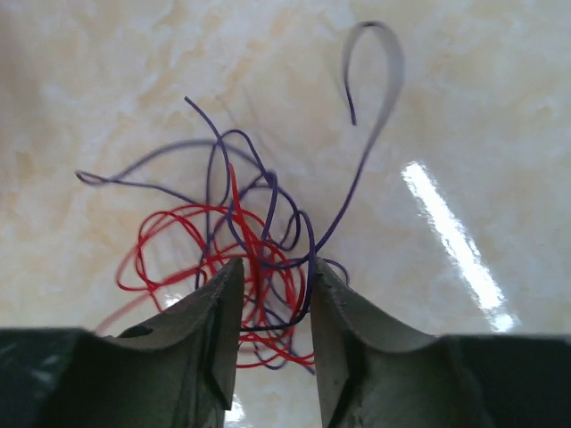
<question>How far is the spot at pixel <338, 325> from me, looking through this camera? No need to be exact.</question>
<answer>Roughly 8 centimeters from the viewpoint.</answer>
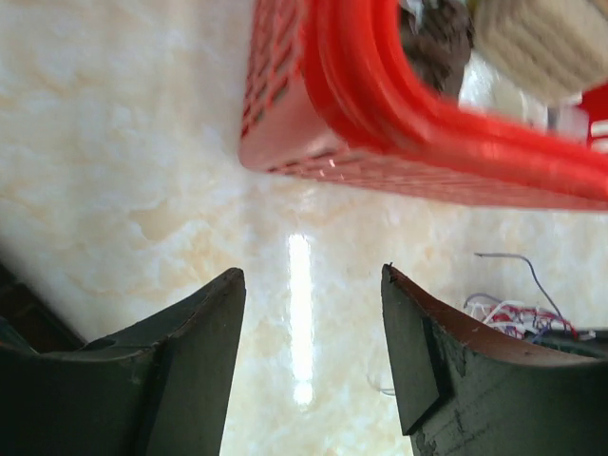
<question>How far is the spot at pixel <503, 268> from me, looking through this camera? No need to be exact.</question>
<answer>Roughly 43 centimeters from the viewpoint.</answer>
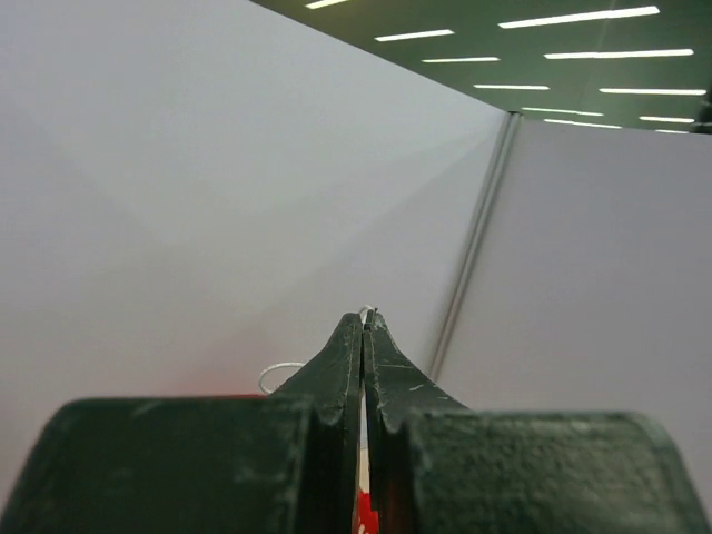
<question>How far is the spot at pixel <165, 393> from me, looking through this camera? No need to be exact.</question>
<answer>Roughly 81 centimeters from the viewpoint.</answer>
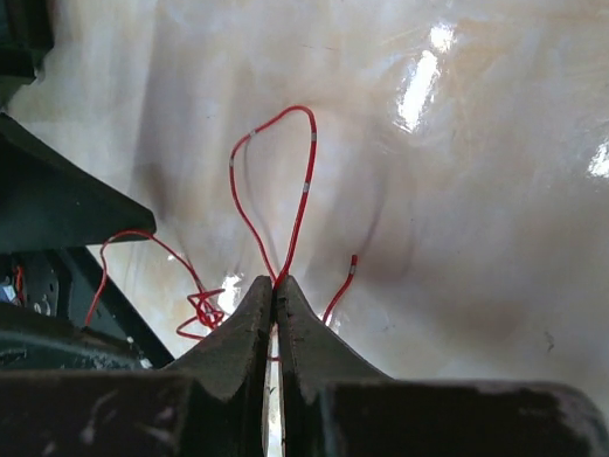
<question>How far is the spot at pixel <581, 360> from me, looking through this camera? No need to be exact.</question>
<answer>Roughly 11 centimeters from the viewpoint.</answer>
